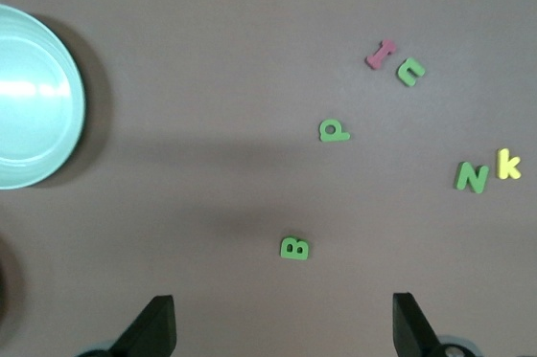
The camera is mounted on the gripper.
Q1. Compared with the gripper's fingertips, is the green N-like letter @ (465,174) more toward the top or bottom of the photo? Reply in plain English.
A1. The green N-like letter @ (465,174) is nearer the top of the photo than the gripper's fingertips.

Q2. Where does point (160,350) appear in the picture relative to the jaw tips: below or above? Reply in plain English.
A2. In the picture, point (160,350) is below the jaw tips.

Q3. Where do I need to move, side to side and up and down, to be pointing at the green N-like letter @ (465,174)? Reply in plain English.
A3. The end effector points straight at the green N-like letter @ (465,174) after shifting 186 millimeters to the right and 20 millimeters up.

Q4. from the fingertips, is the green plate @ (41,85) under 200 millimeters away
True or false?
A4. False

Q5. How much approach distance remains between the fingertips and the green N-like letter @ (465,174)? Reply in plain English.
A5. The gripper's remaining advance to be level with the green N-like letter @ (465,174) is 246 millimeters.

